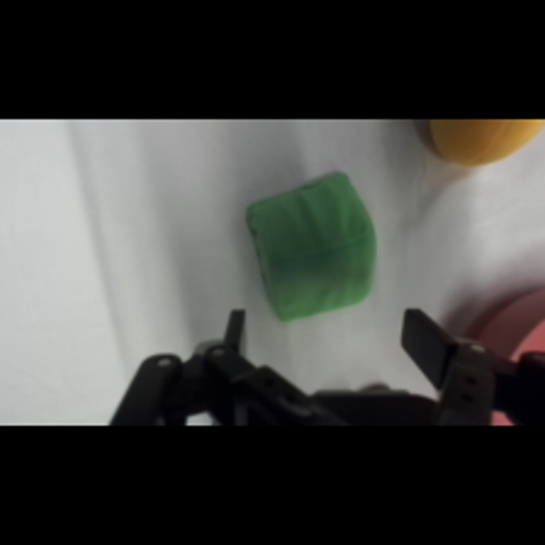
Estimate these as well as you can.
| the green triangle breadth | 0.078 m |
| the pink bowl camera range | 0.187 m |
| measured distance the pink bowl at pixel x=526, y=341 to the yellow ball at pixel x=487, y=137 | 0.130 m |
